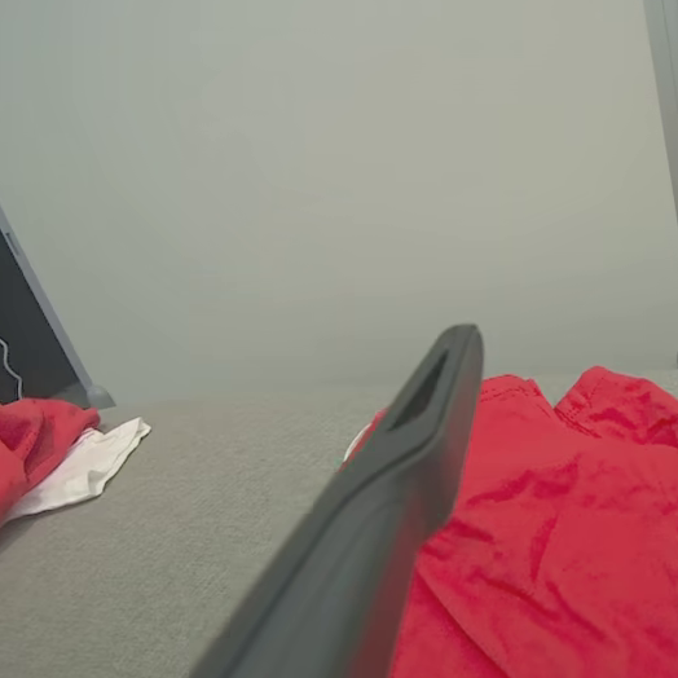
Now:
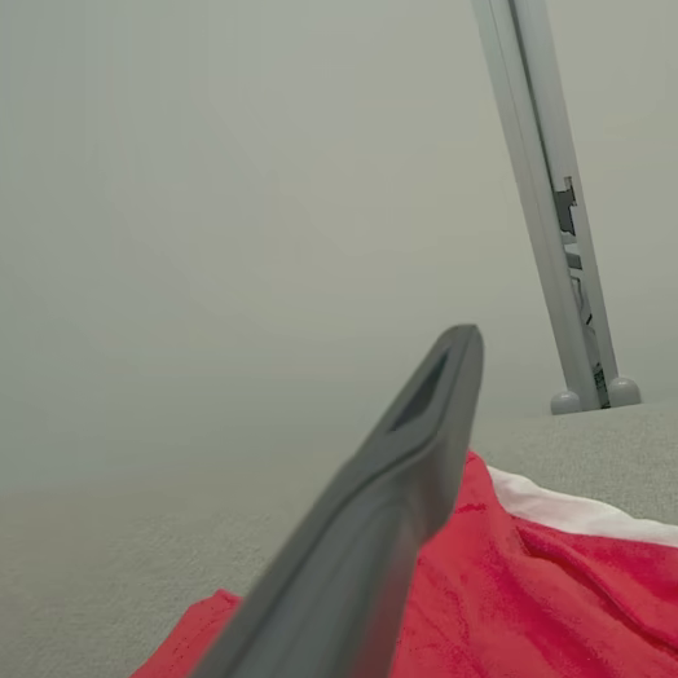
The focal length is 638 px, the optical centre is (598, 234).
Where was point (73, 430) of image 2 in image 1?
[221, 344]
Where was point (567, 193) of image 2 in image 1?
out of view
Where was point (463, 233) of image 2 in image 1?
[601, 178]
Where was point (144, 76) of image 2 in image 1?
[297, 4]
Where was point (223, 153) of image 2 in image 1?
[368, 84]
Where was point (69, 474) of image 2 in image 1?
[216, 384]
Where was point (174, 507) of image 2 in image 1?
[321, 429]
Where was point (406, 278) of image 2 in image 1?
[540, 221]
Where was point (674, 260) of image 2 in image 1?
out of view
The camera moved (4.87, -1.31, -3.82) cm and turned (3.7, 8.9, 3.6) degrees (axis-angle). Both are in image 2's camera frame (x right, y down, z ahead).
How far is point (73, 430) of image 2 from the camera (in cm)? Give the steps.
In image 1: (221, 344)
Lens distortion: too large to triangulate
Depth by eye ≈ 84.3 cm
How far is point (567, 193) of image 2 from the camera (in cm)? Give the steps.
In image 1: out of view, so can't triangulate
Depth by eye ≈ 74.6 cm
